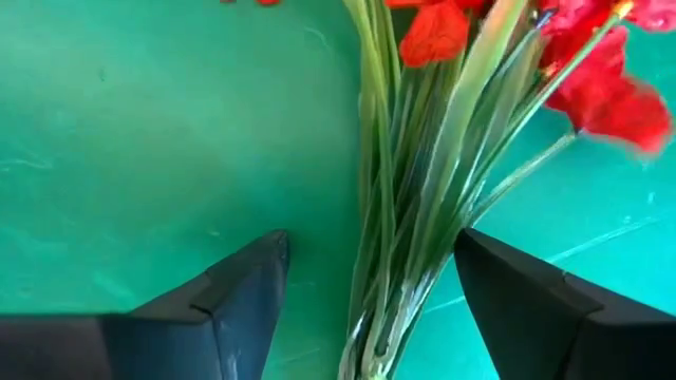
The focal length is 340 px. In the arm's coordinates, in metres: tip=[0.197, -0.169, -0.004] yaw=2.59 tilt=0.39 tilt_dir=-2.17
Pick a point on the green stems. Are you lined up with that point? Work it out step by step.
Green stems: pixel (407, 243)
Where the gripper would land: (370, 247)
Error right in the image ≈ 0.010 m
Error up in the image ≈ 0.003 m
Image right, in the arm's axes = (cos(yaw), sin(yaw)) = (cos(2.59), sin(2.59)) = (-0.852, 0.524)
Image up, in the arm's axes = (-sin(yaw), cos(yaw)) = (-0.524, -0.852)
Move = error right · image right + error up · image up = 0.010 · (-0.852, 0.524) + 0.003 · (-0.524, -0.852) = (-0.010, 0.003) m
Target = tip + move = (0.197, -0.169) + (-0.010, 0.003) = (0.187, -0.166) m
Length of the move = √((-0.010)² + 0.003²) = 0.010 m
Lined up (within 0.02 m)? 0.010 < 0.02, so yes
